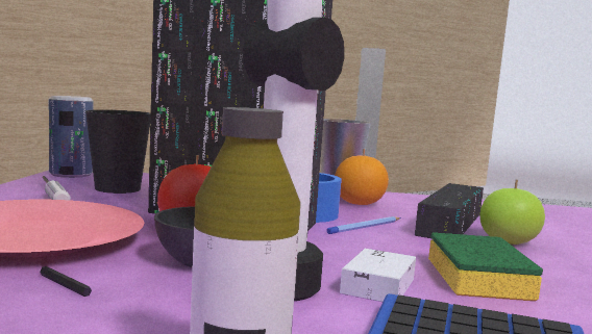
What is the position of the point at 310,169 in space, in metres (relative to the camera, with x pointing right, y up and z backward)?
(0.010, -0.002, -0.468)

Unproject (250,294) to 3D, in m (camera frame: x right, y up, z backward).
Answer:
(-0.022, -0.062, -0.291)

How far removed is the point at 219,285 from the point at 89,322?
14.9cm

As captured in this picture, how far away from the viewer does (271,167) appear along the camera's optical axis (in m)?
0.29

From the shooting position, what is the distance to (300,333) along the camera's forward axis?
1.323 ft

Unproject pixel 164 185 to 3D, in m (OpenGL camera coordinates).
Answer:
(-0.134, -0.019, -0.616)

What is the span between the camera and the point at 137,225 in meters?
0.59

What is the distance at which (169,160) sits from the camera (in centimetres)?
70.2

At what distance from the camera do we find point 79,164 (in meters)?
0.92

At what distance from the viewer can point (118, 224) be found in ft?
2.00

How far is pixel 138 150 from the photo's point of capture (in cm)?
82.3

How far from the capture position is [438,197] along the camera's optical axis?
0.74 m

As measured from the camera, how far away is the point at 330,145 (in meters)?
0.90
